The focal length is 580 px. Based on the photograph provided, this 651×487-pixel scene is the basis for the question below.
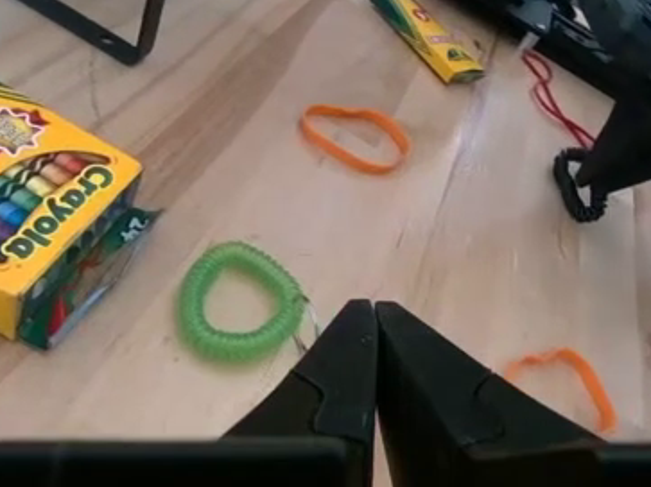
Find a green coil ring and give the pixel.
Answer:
(241,298)

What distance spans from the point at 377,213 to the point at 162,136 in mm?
112

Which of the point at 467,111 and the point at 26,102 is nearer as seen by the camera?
the point at 26,102

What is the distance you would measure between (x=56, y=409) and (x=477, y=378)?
15.2 centimetres

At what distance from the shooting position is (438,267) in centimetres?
29.1

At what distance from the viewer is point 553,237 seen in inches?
13.77

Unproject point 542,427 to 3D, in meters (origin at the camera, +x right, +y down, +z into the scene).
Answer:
(0.023, 0.019, 0.061)

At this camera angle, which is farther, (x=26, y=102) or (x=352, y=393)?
(x=26, y=102)

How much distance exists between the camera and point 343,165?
31.1cm

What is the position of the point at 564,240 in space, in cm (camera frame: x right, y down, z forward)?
(14.5, -0.2, 35.3)

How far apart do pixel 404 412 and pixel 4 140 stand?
182 millimetres

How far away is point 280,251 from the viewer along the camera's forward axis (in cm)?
25.7

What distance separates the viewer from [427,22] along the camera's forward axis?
0.44 metres

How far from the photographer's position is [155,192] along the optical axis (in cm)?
24.7

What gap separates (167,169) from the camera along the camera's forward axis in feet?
0.85

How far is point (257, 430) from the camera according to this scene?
6.1cm

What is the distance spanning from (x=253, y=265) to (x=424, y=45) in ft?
0.83

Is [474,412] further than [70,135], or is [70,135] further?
[70,135]
